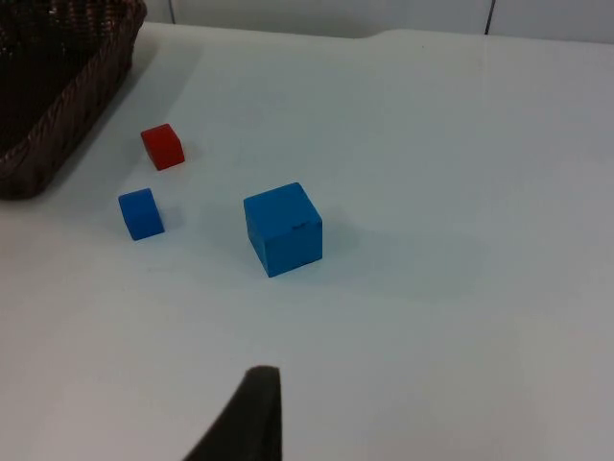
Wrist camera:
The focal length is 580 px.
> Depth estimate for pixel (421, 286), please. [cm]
47.5 centimetres.
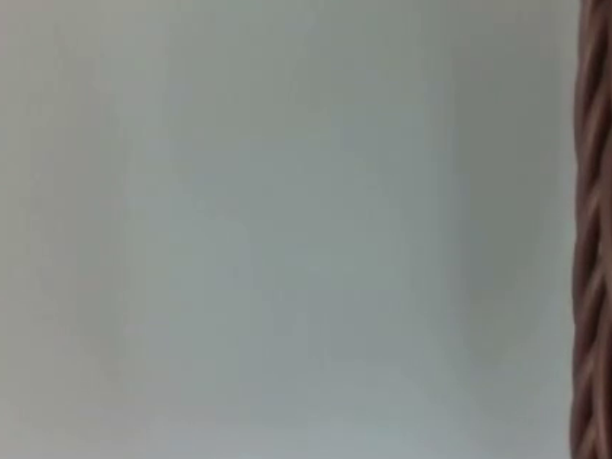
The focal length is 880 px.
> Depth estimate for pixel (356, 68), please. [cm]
26.9 centimetres.
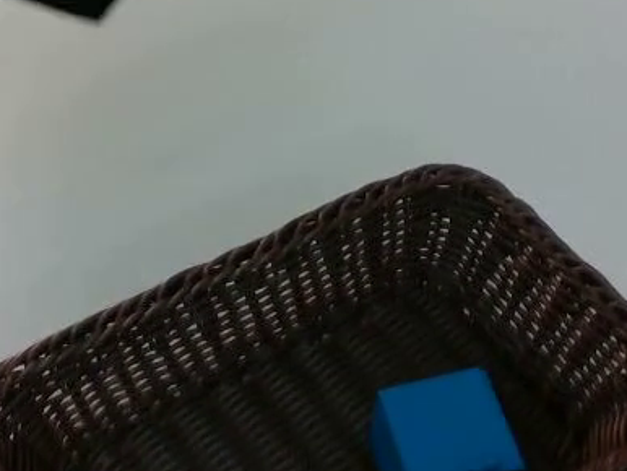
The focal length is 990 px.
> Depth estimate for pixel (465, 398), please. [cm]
43.9 centimetres.
